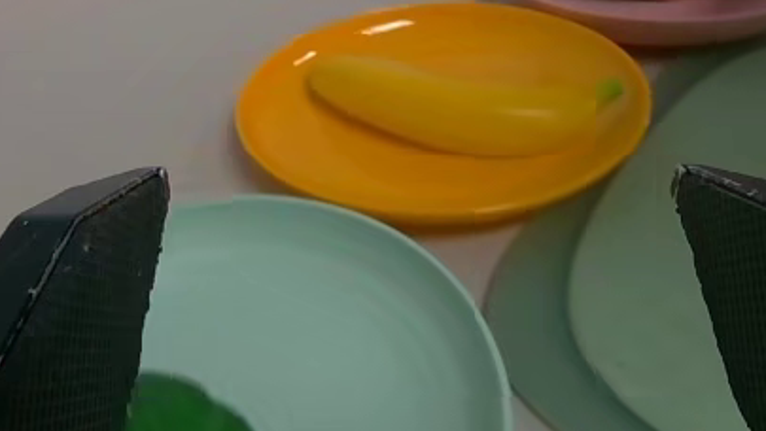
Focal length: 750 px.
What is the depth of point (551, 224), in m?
0.29
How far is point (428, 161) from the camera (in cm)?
33.3
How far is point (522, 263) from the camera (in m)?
0.28
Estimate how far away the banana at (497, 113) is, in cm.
35.6
